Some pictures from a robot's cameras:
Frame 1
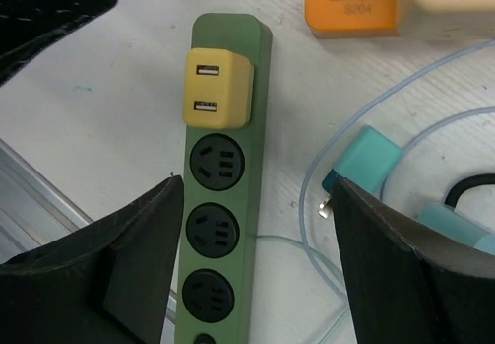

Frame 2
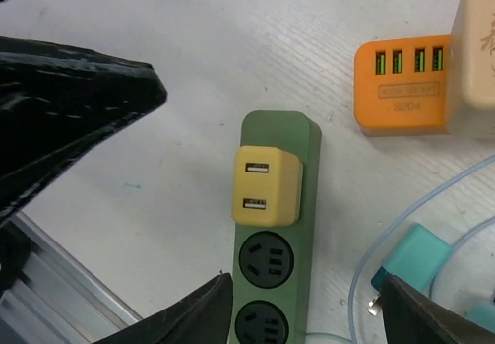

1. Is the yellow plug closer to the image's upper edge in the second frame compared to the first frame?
no
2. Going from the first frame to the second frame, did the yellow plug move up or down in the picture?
down
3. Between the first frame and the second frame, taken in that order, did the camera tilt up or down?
up
